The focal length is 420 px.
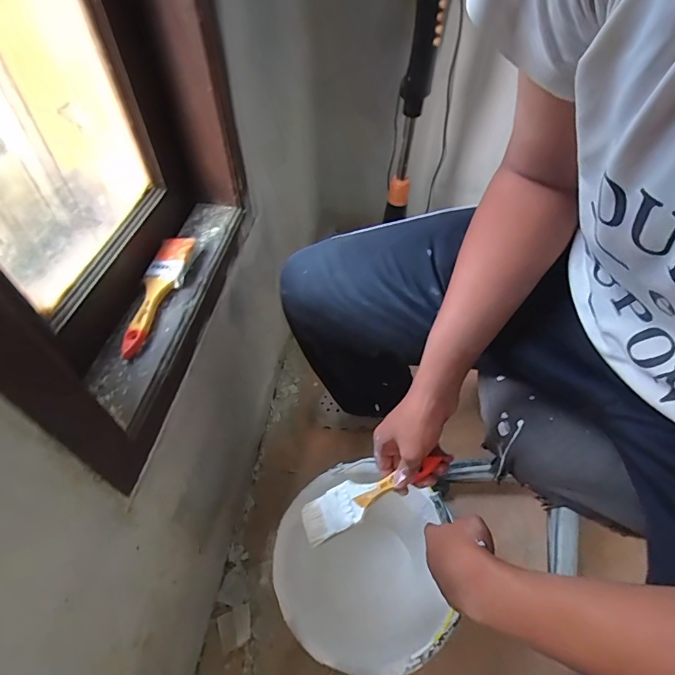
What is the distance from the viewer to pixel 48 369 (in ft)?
1.102

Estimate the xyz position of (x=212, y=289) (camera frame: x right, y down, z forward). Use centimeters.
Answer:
(-17.3, -6.6, 58.7)

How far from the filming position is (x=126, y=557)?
459 millimetres

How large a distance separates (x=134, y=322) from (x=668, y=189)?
1.657 ft

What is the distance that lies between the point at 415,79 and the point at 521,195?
0.501 meters

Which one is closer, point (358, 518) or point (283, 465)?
point (358, 518)

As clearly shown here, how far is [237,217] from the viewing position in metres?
0.661

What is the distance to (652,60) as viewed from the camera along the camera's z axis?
7.85 inches

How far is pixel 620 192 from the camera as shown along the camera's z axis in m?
0.252

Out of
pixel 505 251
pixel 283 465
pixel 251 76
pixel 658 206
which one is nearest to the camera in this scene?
pixel 658 206

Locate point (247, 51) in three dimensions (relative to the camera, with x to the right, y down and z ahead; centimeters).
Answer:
(-15.6, -49.5, 73.4)

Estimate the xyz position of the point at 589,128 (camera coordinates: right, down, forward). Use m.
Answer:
(0.159, -0.132, 0.269)

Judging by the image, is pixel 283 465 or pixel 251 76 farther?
pixel 283 465

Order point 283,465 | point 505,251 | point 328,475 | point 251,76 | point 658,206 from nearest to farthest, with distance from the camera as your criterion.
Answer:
point 658,206, point 505,251, point 328,475, point 251,76, point 283,465

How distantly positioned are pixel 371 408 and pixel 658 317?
24.16 inches

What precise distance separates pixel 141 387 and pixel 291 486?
555 millimetres

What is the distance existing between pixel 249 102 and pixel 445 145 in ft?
1.688

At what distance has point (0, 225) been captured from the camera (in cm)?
125.6

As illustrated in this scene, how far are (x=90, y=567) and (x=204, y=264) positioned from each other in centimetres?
37.1

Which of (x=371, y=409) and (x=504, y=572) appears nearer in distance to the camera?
(x=504, y=572)

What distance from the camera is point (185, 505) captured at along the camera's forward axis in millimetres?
594

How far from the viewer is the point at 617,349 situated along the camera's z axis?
1.185 feet

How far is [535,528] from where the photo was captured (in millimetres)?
846
